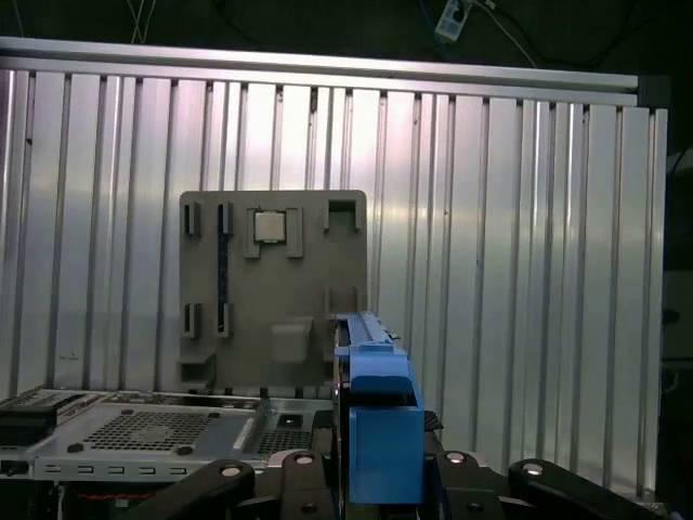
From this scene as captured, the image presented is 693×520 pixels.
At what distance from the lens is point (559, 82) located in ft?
1.629

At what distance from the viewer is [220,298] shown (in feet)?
1.514

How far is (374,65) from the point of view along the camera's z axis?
49.3cm

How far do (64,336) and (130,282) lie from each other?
0.095m

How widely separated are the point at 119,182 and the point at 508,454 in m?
0.540

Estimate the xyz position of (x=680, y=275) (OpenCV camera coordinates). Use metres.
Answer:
(0.740, 0.024, 0.934)

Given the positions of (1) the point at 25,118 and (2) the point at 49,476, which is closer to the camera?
(2) the point at 49,476

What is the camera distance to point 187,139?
0.487 metres

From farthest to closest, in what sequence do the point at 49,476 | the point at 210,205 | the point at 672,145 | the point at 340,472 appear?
the point at 672,145
the point at 210,205
the point at 49,476
the point at 340,472

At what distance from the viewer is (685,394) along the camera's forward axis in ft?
4.142

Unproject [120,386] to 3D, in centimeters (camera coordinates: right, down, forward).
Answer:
(-25.0, 13.6, 47.8)

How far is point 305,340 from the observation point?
0.463 m

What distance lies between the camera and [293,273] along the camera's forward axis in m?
0.478

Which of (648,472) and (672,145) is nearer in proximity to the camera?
(648,472)

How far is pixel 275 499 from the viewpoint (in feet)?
0.340

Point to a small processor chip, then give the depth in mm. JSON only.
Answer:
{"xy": [269, 226], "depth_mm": 470}

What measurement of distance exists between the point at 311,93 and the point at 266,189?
0.122 meters

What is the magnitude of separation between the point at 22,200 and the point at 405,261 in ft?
1.442
